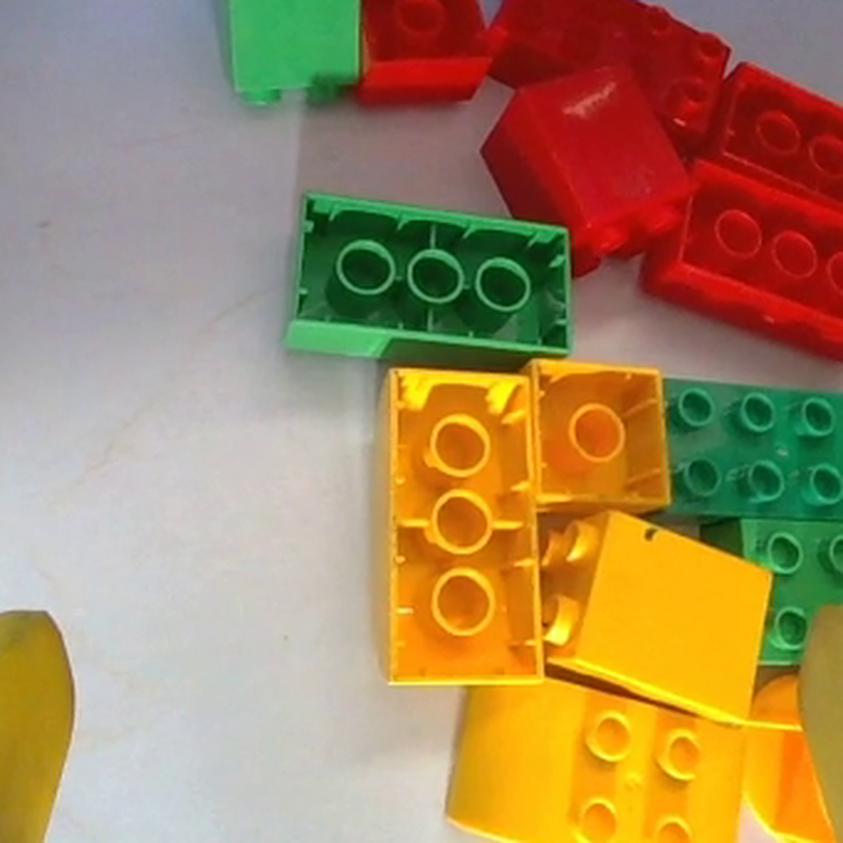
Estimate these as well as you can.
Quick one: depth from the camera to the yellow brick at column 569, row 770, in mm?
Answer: Around 193 mm.
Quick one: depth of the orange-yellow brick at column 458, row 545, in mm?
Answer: Around 201 mm.
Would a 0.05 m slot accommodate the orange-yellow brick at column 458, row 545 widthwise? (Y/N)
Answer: Y.
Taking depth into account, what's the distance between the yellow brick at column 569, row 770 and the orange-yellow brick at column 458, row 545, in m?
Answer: Around 0.049 m.
